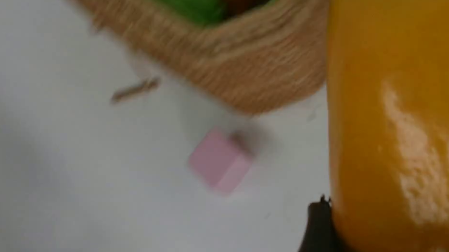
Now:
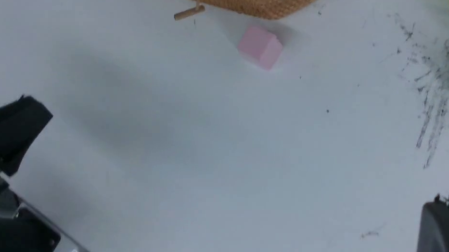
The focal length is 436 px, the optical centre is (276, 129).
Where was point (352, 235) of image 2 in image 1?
out of view
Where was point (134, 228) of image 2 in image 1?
out of view
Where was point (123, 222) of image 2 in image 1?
out of view
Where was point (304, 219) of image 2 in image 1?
out of view
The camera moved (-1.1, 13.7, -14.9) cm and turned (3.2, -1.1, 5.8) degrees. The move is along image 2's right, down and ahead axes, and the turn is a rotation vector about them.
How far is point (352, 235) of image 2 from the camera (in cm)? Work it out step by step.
Match in image 1: out of view, so can't triangulate
Depth ≈ 43.8 cm
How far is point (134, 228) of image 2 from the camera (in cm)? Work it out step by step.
Match in image 1: out of view, so can't triangulate
Depth ≈ 52.4 cm
